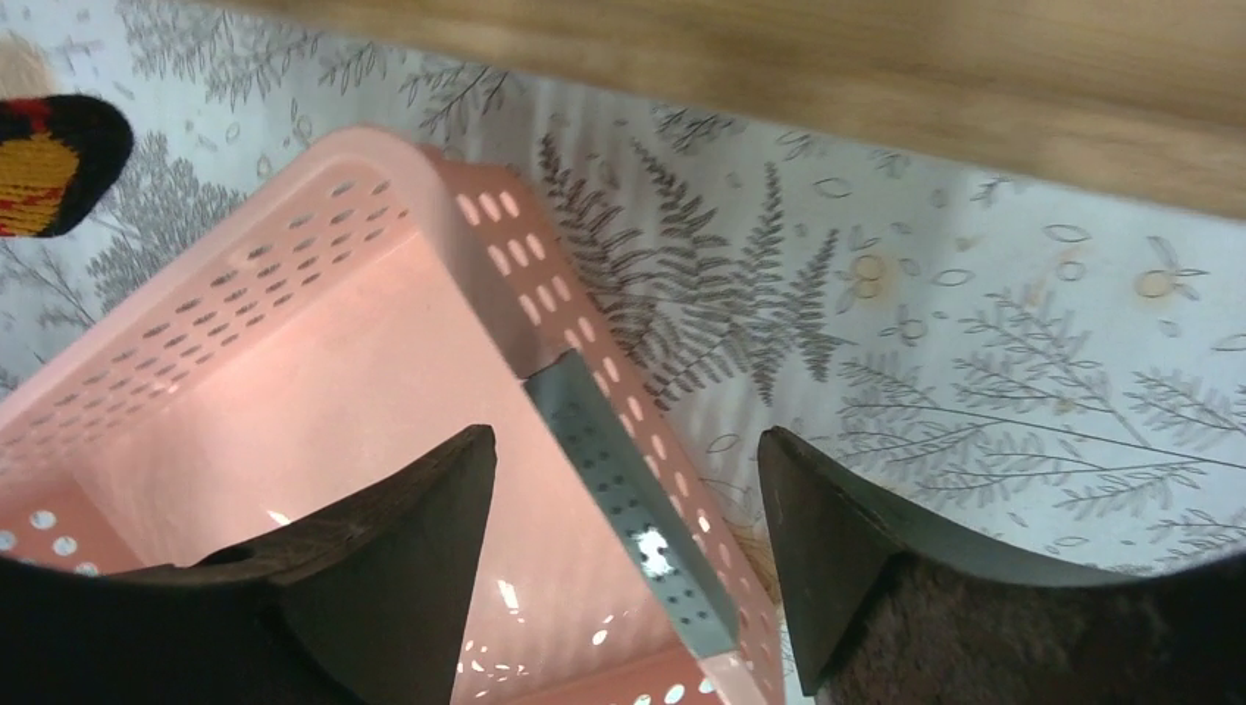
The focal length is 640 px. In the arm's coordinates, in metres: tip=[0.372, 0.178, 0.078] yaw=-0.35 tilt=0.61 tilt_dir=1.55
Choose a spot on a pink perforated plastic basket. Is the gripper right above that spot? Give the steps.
Pink perforated plastic basket: pixel (300, 359)
Going straight down, the gripper lands at: (625, 437)
Error right in the picture ≈ -0.147 m
Error up in the picture ≈ -0.010 m (as if seen from straight overhead; perspective puts the point's pixel above the landing spot)
Picture right, in the arm's axes = (cos(yaw), sin(yaw)) = (cos(-0.35), sin(-0.35)) = (0.939, -0.343)
Picture up, in the arm's axes = (-sin(yaw), cos(yaw)) = (0.343, 0.939)
Move = error right · picture right + error up · picture up = -0.147 · (0.939, -0.343) + (-0.010) · (0.343, 0.939) = (-0.141, 0.041) m
Target = tip + move = (0.372, 0.178) + (-0.141, 0.041) = (0.231, 0.219) m
Distance to move = √((-0.141)² + 0.041²) = 0.147 m
Lined up (within 0.02 m)? 0.147 ≥ 0.02, so no
